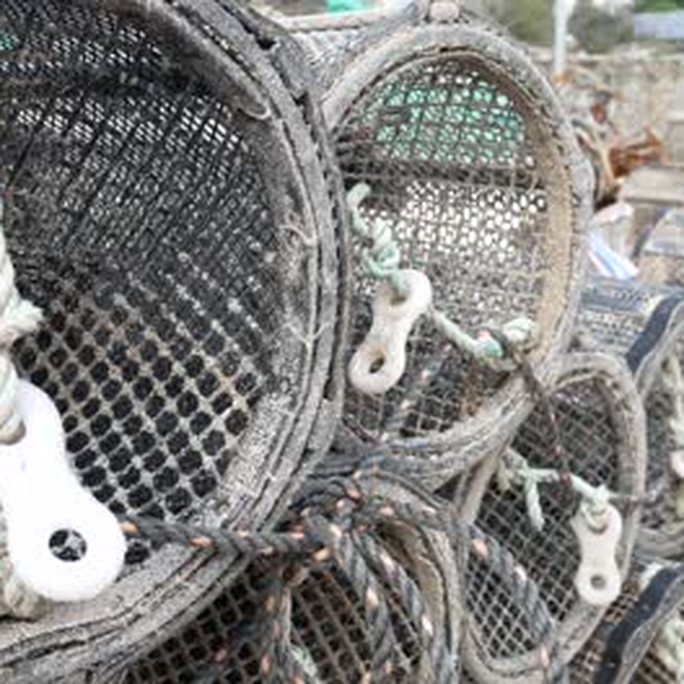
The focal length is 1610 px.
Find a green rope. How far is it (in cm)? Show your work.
Location: (395, 275)
Opposite edges: (348, 208), (514, 364)
Span in pixels = √((514 - 348)² + (364 - 208)²) = 228 px
True span ≈ 15.7 cm
Depth = focal length × true span / span in pixels = 1610 × 15.7 / 228 = 110.9 cm
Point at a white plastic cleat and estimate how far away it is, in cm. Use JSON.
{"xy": [37, 493], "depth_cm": 81.7}
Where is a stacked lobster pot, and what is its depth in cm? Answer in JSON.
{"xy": [682, 397], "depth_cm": 160.4}
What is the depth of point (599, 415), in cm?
144.0
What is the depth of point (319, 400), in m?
0.96
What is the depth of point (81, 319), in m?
1.03
